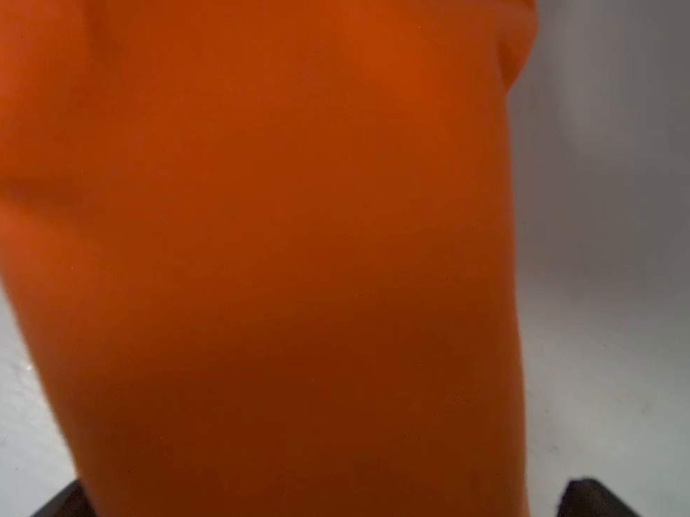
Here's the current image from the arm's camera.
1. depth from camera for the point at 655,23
141 mm or so.
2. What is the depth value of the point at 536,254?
About 150 mm.
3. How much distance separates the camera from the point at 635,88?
Maybe 144 mm.
